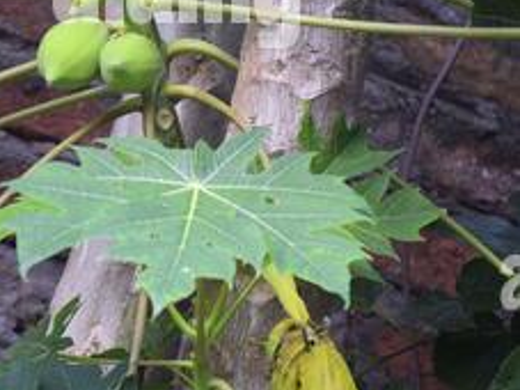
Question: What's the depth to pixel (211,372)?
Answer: Approx. 2.96 metres.

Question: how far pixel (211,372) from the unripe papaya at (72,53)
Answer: Approx. 0.37 metres.

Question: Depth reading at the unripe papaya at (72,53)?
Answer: Approx. 2.96 metres.

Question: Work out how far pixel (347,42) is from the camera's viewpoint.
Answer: Approx. 3.08 metres.

